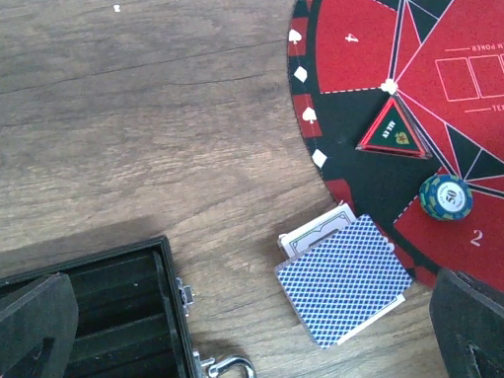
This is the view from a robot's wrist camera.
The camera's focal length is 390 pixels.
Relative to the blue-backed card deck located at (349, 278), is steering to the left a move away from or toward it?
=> away from
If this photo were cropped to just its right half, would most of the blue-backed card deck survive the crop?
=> yes
